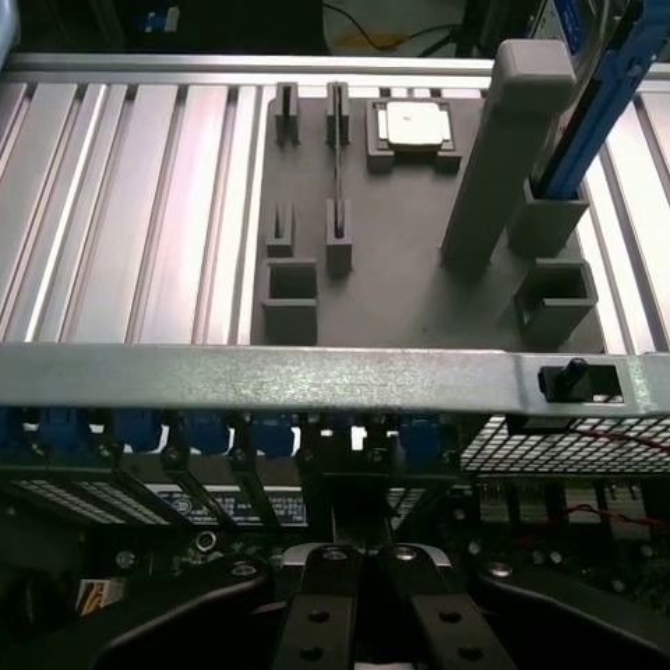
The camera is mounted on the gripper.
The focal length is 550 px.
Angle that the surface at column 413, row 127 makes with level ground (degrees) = 0
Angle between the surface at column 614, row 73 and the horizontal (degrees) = 86
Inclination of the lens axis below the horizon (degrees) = 61
